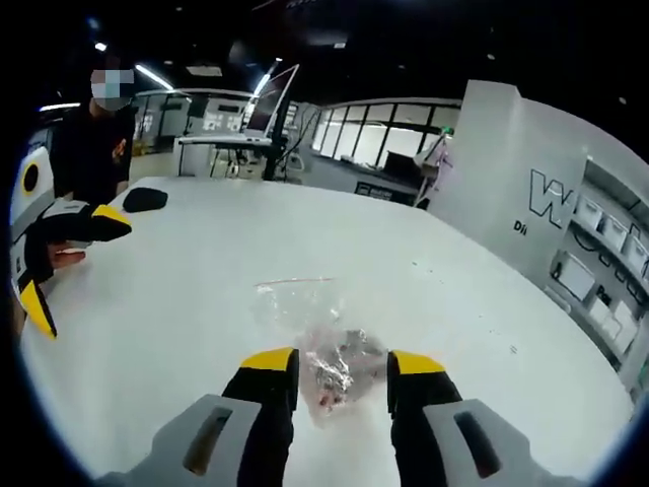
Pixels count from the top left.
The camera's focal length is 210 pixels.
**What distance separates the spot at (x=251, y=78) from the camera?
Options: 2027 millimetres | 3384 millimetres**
3384 millimetres

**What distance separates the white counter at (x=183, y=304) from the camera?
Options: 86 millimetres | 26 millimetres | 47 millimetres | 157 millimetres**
157 millimetres

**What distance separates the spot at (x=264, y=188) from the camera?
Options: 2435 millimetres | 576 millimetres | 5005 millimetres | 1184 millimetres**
576 millimetres

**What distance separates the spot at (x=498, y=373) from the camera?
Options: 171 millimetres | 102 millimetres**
171 millimetres

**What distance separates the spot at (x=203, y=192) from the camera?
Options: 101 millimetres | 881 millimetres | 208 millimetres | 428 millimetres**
428 millimetres

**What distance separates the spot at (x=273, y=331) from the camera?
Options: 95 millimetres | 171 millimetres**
171 millimetres

